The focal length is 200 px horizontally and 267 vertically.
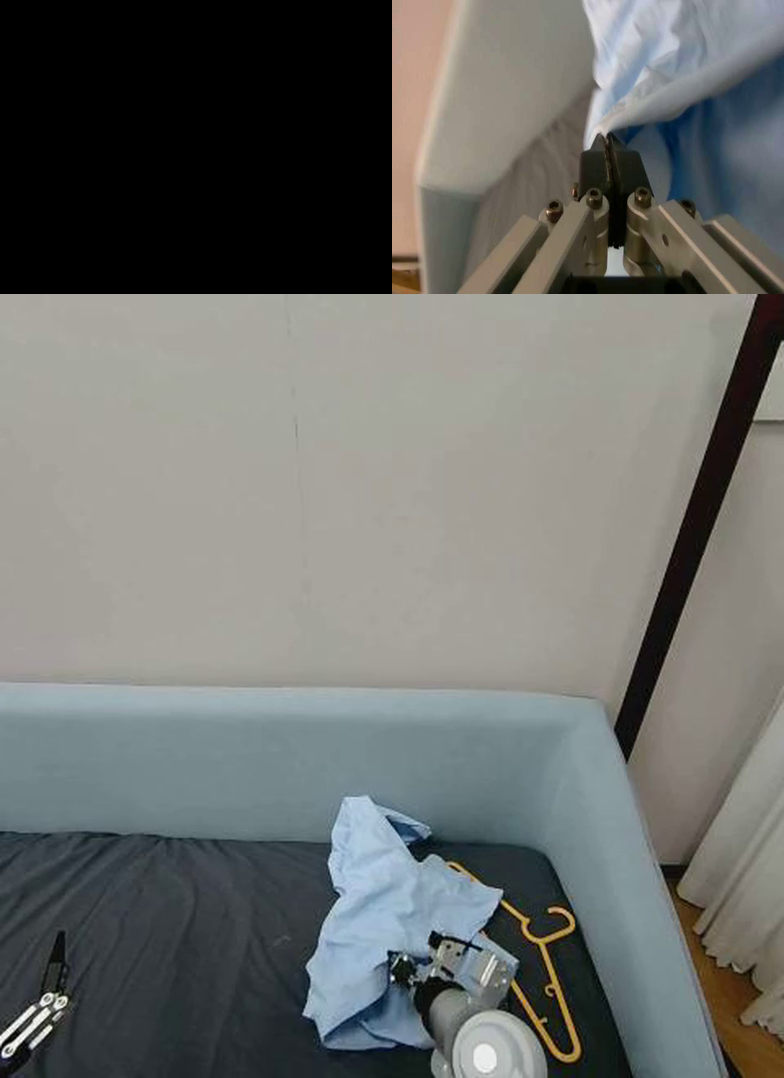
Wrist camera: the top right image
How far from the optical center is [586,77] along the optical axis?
0.587 meters
